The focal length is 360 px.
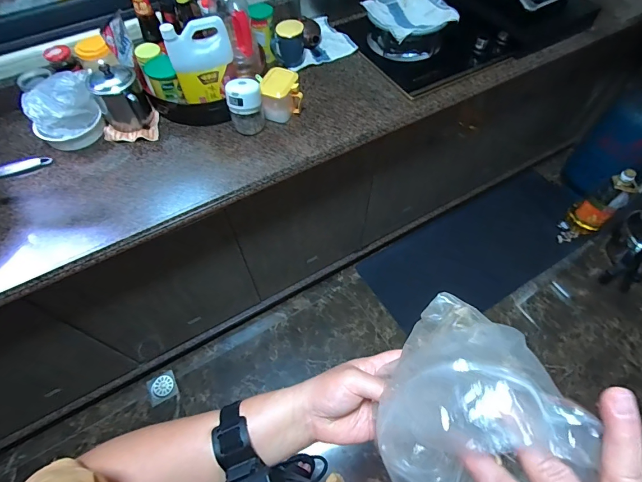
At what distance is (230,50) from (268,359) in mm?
1061

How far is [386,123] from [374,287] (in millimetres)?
865

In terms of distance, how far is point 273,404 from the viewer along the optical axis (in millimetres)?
362

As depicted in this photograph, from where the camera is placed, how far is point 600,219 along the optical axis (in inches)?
64.28

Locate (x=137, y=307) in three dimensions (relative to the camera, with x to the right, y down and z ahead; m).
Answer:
(-0.597, 0.217, 1.163)

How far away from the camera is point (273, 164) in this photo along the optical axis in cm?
92.9

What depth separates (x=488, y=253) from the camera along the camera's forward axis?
5.597ft

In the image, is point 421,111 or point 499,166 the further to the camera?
point 499,166

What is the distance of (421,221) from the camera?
174.1 cm

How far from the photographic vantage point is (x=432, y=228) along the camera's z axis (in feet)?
5.80

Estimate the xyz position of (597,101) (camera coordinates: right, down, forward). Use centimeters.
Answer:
(145.9, -73.1, 191.6)

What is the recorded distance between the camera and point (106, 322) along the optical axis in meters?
1.16

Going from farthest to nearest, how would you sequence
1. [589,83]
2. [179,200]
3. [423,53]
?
[589,83] > [423,53] > [179,200]

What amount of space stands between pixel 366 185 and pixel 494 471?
1121 mm

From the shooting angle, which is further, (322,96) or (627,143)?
(627,143)

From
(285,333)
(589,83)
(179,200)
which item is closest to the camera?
(179,200)

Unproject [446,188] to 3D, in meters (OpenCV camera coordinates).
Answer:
(0.601, -0.250, 1.733)

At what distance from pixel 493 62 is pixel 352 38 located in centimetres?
46.4

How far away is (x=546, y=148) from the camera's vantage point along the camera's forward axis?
6.540ft

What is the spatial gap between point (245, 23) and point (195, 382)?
122.5 centimetres

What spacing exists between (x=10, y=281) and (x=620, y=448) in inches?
40.12

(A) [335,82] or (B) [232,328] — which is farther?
(B) [232,328]

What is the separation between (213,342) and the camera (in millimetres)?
1476
